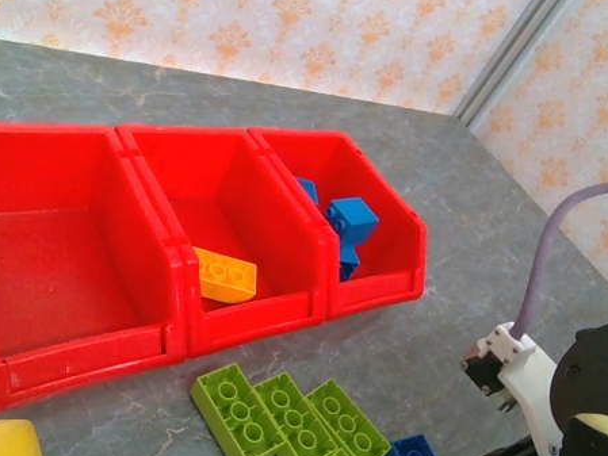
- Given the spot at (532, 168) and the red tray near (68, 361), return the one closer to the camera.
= red tray near (68, 361)
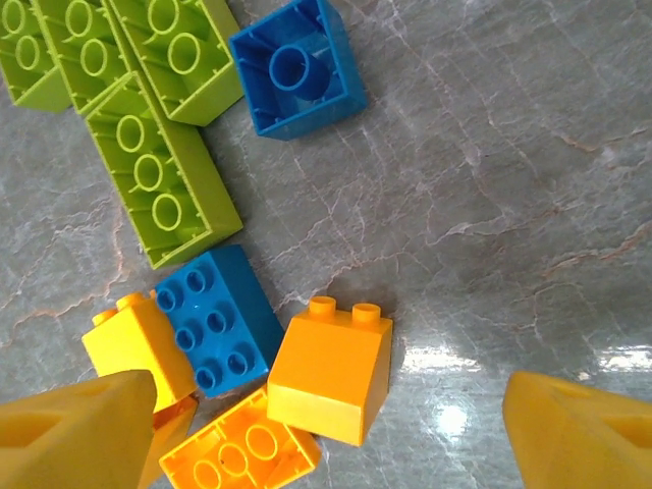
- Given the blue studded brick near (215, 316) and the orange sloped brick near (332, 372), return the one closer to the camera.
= orange sloped brick
